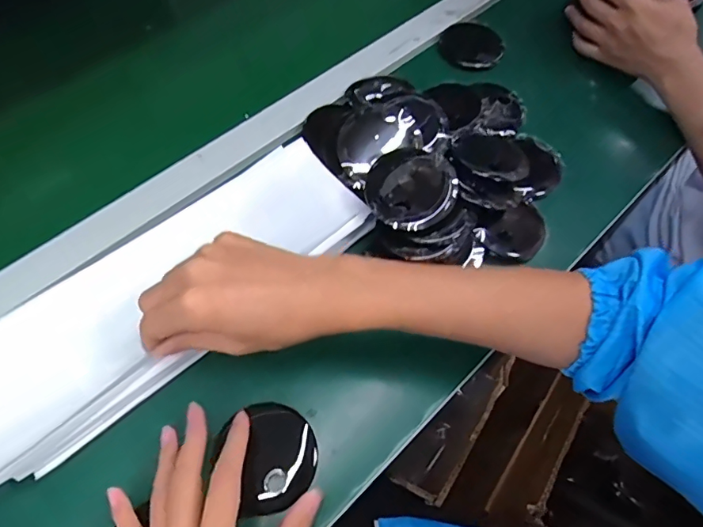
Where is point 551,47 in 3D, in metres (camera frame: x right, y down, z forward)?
(0.259, -0.279, 0.616)

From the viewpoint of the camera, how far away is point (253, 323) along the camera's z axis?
1.003 ft

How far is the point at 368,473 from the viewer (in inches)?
14.53

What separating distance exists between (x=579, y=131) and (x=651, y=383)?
1.482ft

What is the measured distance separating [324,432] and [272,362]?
0.225 feet

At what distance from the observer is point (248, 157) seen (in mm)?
503

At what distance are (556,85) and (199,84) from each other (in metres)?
0.59

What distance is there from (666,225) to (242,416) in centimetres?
62.8

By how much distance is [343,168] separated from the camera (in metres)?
0.47

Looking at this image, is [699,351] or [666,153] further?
[666,153]

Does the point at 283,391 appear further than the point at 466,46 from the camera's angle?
No

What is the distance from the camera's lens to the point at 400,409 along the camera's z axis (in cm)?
38.6

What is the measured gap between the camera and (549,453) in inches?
26.88

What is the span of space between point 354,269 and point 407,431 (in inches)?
5.89

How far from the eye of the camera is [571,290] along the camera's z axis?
33.4 cm

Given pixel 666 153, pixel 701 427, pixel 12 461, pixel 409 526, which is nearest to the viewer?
pixel 701 427

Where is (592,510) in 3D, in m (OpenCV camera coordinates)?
(0.466, 0.478, 0.921)

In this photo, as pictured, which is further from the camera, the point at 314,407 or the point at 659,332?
the point at 314,407

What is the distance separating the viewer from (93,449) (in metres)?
0.36

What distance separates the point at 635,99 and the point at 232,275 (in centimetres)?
55.2

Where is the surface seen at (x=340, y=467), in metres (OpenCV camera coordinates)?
(-0.008, 0.157, 0.368)

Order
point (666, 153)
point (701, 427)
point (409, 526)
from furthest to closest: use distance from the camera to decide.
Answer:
point (666, 153)
point (409, 526)
point (701, 427)

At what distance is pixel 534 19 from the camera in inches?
25.30
